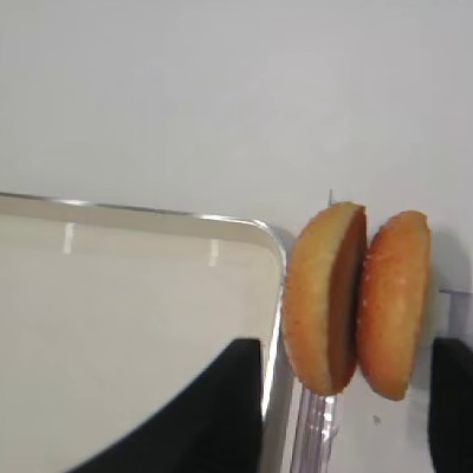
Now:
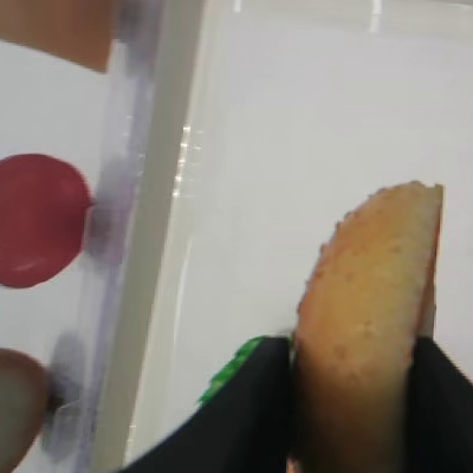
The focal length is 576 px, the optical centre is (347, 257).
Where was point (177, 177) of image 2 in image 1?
out of view
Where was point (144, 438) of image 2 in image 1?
out of view
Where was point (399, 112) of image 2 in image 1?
[108, 317]
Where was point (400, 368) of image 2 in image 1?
moved
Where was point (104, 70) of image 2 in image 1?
out of view
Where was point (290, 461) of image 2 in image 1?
on the gripper
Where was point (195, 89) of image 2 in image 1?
out of view
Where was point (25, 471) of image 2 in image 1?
out of view
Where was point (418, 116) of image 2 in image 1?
[123, 319]
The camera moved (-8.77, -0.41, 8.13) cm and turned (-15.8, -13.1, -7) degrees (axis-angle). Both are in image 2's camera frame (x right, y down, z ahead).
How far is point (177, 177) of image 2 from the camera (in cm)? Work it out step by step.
Same point in image 1: out of view, so can't triangulate
Depth ≈ 34.8 cm
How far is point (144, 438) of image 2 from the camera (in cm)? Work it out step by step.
Same point in image 1: out of view, so can't triangulate
Depth ≈ 37.6 cm
